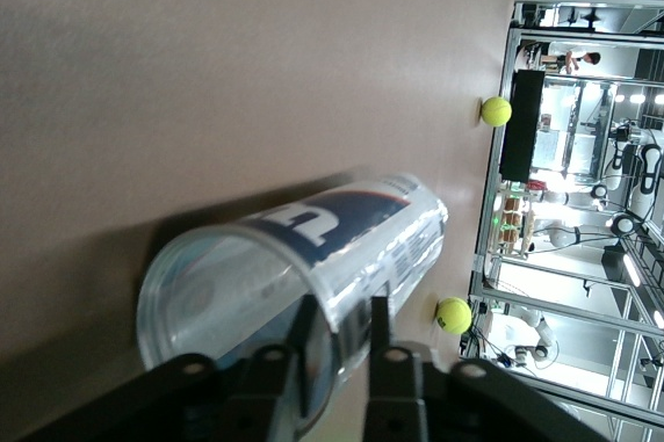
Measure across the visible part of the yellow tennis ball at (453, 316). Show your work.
Physical span ≈ 6.6 cm
Opposite edges: (453, 297), (453, 333)
Span in the image = 333 - 297 = 36 px
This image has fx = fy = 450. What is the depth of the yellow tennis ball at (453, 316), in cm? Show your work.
Depth = focal length · physical span / span in the image = 450 · 6.6 / 36 = 82.5 cm
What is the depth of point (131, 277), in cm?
14.9
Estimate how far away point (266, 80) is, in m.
0.206
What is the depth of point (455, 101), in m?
0.697
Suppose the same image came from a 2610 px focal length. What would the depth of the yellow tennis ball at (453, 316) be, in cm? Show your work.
Depth = focal length · physical span / span in the image = 2610 · 6.6 / 36 = 478.5 cm
